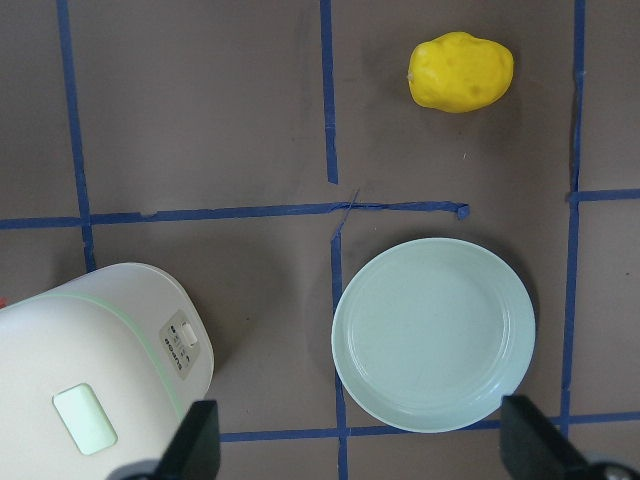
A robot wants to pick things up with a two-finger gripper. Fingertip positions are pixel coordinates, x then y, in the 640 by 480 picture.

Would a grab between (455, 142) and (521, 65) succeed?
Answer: No

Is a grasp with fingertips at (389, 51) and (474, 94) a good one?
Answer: No

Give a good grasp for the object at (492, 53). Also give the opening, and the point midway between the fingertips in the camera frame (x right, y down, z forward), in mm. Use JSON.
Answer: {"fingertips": [[443, 123], [468, 27]], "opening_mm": 84, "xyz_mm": [116, -143, 411]}

